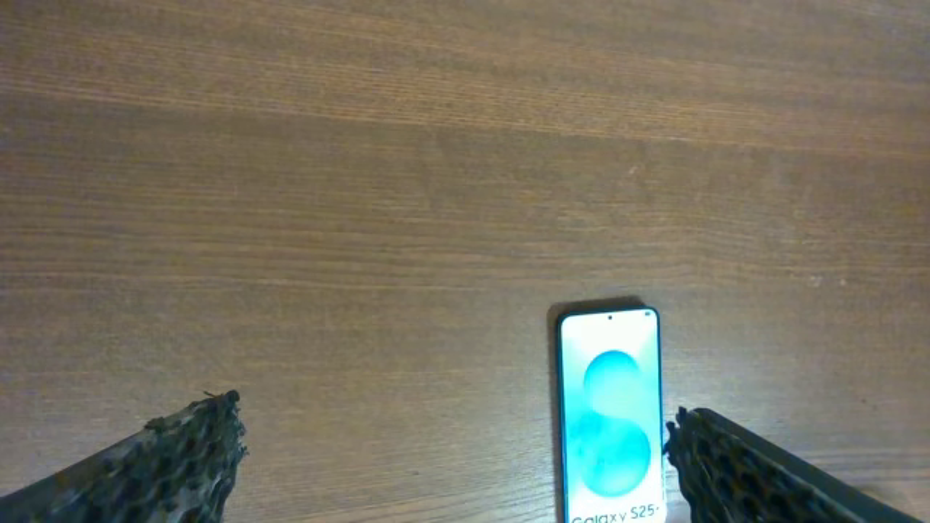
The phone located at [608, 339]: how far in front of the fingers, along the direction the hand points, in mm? 195 mm along the approach axis.
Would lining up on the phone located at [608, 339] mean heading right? Yes.
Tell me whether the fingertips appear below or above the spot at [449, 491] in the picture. In the picture, the fingertips are above the spot at [449, 491].
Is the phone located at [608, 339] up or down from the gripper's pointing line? The gripper should go down.
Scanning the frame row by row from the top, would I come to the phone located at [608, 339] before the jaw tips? Yes.
